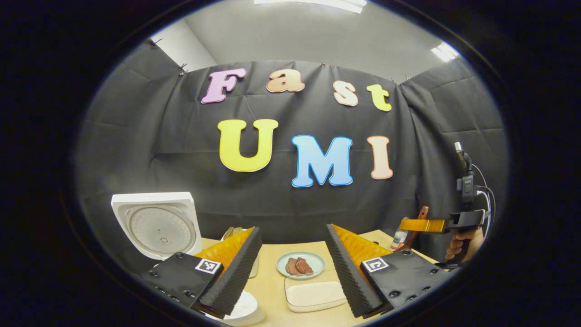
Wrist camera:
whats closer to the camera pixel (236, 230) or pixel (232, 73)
pixel (236, 230)
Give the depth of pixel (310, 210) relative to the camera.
80.7 cm
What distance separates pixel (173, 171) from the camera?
70.3 cm
